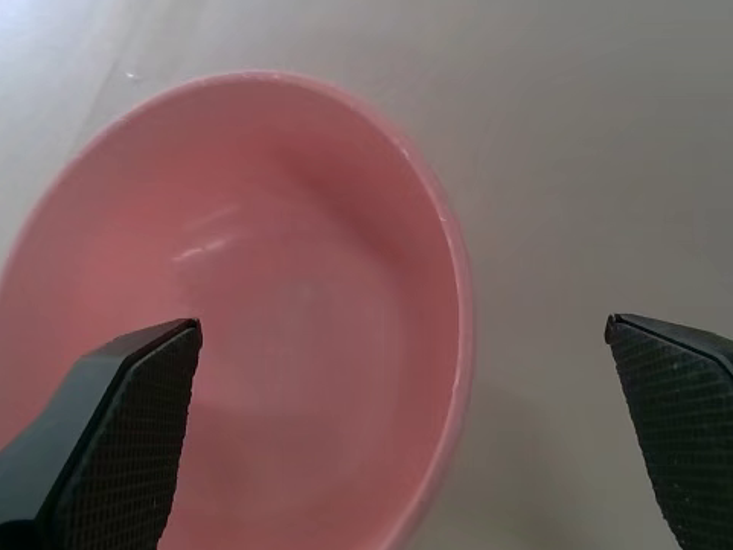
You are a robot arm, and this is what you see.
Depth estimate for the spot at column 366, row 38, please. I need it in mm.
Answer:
201
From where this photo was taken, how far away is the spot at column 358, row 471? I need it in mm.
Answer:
153
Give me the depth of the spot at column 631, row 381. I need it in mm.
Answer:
97
